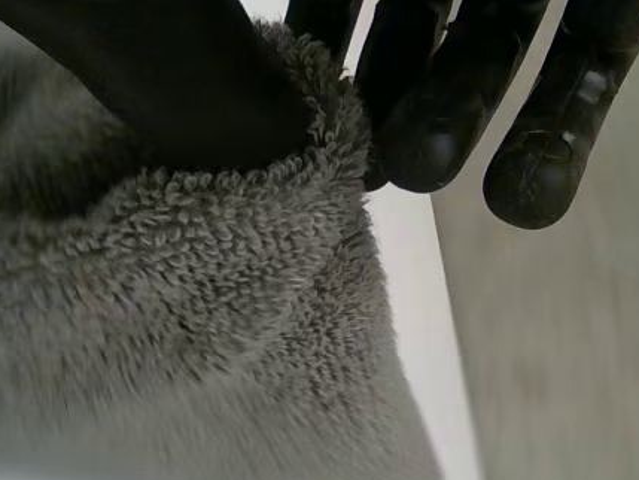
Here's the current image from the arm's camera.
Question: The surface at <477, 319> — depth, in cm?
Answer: 63.0 cm.

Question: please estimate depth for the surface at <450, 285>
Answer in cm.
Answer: 65.1 cm.

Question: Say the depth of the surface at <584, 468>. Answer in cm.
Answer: 55.1 cm.

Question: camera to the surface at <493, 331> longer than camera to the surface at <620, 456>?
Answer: Yes.

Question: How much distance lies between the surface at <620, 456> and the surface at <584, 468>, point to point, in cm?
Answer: 3.5 cm.

